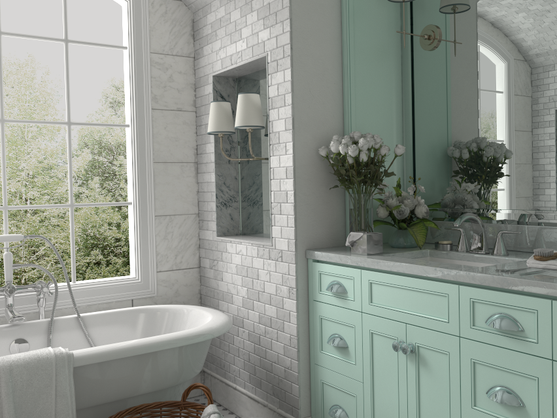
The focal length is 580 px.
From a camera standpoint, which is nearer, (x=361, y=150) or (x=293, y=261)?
(x=361, y=150)

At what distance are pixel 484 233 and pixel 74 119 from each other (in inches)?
284

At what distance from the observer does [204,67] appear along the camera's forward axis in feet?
13.1

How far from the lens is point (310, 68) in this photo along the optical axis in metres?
3.21

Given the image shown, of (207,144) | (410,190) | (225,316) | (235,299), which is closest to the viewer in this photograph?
(410,190)

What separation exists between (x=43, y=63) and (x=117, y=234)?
2.71 meters

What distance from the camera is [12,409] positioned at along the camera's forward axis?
243 cm

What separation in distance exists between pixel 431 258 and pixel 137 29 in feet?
8.02

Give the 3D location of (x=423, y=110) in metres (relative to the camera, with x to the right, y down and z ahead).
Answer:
(0.86, -0.58, 3.39)

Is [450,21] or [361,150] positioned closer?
[361,150]

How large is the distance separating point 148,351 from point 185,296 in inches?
51.5

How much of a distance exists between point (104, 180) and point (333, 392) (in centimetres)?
668

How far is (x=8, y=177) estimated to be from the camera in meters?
8.19

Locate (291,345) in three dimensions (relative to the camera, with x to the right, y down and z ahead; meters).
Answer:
(0.08, 0.76, 3.24)

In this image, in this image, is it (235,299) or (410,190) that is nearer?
(410,190)

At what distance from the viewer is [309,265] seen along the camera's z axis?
320 cm

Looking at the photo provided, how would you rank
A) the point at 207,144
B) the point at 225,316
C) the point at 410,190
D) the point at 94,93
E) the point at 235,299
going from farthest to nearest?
the point at 94,93
the point at 207,144
the point at 235,299
the point at 225,316
the point at 410,190

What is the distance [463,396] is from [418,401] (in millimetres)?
273

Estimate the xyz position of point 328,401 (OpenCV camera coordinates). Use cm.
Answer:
(27, 103, 311)

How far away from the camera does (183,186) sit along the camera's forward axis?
13.5ft

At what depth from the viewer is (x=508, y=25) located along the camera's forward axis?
9.48 ft

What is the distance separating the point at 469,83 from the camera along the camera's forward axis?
3.11 metres

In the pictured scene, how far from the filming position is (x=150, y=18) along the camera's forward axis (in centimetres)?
395
